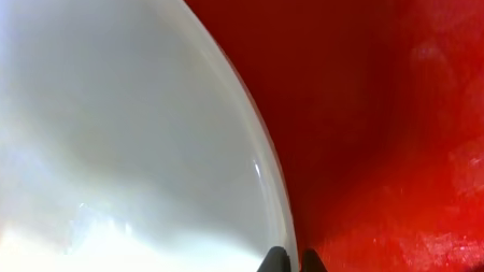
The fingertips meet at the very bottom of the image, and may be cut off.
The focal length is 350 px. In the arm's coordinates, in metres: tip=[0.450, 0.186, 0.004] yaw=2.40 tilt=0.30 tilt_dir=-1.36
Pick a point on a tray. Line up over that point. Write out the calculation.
Tray: at (468, 106)
Spot straight below the gripper: (302, 241)
Gap right in the picture ≈ 0.041 m
Gap up in the picture ≈ 0.044 m
Picture right, in the arm's axes = (cos(yaw), sin(yaw)) = (cos(2.40), sin(2.40)) = (-0.737, 0.675)
Picture up, in the arm's axes = (-sin(yaw), cos(yaw)) = (-0.675, -0.737)
Move = gap right · picture right + gap up · picture up = 0.041 · (-0.737, 0.675) + 0.044 · (-0.675, -0.737) = (-0.060, -0.005) m
Goal = tip + move = (0.450, 0.186) + (-0.060, -0.005) = (0.390, 0.181) m
Distance to move = √((-0.060)² + (-0.005)²) = 0.060 m
Lined up already (within 0.02 m)? 0.060 ≥ 0.02, so no
